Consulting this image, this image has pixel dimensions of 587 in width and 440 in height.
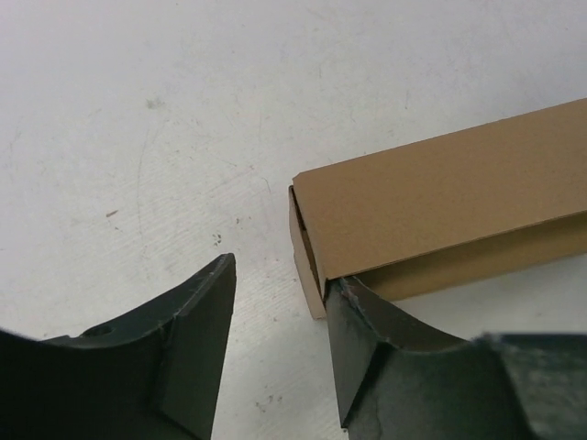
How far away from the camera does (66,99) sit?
0.401 meters

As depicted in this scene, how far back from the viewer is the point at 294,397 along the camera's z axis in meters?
0.303

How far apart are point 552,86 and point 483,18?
0.370 ft

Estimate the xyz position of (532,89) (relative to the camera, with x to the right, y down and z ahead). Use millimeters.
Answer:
(262, -147, 387)

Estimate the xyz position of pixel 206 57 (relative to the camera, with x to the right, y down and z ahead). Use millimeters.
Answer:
(-98, -192, 413)

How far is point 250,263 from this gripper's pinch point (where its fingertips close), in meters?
0.194

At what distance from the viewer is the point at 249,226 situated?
0.350 meters

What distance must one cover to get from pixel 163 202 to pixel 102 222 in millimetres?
63

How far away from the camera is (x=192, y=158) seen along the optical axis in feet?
1.229

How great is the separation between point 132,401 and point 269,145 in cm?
33.4

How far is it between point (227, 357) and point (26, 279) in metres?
0.209

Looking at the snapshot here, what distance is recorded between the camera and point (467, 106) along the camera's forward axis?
38.3cm

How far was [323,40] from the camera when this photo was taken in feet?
1.363

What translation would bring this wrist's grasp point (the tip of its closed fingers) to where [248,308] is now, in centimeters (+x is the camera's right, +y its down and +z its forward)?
(-3.4, 5.9, 17.7)

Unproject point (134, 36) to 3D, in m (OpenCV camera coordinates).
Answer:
(-0.187, -0.224, 0.425)

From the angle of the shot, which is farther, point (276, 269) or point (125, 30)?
point (125, 30)

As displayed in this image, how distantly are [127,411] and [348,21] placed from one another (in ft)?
1.515

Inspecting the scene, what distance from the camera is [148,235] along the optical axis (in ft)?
1.150

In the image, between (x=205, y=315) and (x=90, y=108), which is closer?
(x=205, y=315)

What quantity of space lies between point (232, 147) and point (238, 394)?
9.34 inches

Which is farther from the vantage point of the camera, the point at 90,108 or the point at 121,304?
the point at 90,108

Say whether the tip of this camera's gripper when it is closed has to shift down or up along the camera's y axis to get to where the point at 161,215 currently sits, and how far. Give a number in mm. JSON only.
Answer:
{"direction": "up", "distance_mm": 25}

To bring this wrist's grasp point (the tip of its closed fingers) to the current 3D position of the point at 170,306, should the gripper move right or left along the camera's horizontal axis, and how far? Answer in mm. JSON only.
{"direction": "left", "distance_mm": 26}

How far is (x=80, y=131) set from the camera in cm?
38.8

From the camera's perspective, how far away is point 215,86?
1.314ft

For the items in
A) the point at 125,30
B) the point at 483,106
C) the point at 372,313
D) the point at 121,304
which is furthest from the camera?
the point at 125,30

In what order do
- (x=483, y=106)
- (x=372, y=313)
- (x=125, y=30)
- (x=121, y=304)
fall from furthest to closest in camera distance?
(x=125, y=30), (x=483, y=106), (x=121, y=304), (x=372, y=313)
